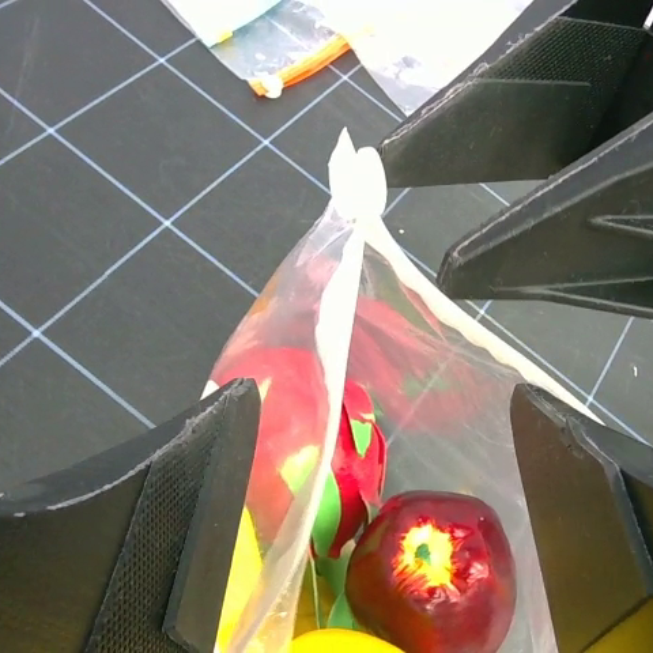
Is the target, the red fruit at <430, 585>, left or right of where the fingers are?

Right

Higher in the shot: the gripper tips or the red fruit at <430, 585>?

The gripper tips

